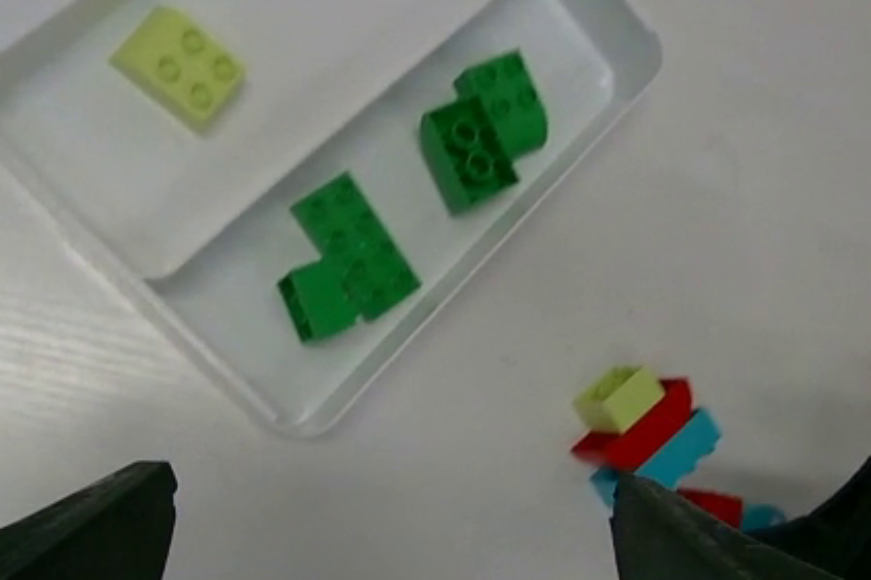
Question: Suppose the image is cut down the middle and the two halves trade places. Would the lime brick @ 170,58 then sit in the right-hand half?
Answer: yes

Question: If this photo were placed immediately to the right of another photo, would the lime brick @ 170,58 be closer to the join than to this photo's outer edge?
Answer: yes

